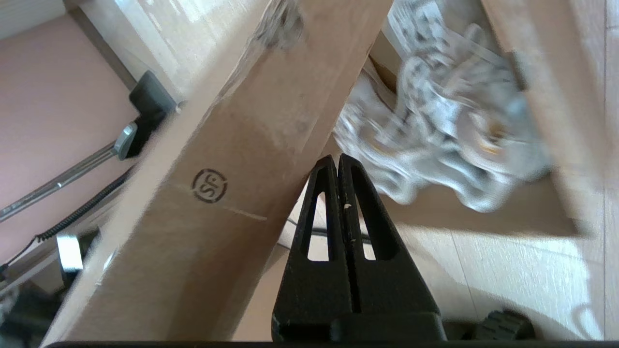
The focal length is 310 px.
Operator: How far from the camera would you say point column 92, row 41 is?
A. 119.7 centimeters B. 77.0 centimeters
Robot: A
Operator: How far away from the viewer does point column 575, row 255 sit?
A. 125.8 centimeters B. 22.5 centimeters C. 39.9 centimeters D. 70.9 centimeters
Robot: C
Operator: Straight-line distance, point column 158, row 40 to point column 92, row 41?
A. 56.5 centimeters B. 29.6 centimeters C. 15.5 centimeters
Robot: A
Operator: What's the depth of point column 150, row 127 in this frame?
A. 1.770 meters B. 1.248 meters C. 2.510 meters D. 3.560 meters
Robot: B
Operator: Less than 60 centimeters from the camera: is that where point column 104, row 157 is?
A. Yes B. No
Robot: B
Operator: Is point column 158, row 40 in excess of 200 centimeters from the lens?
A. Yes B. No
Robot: B
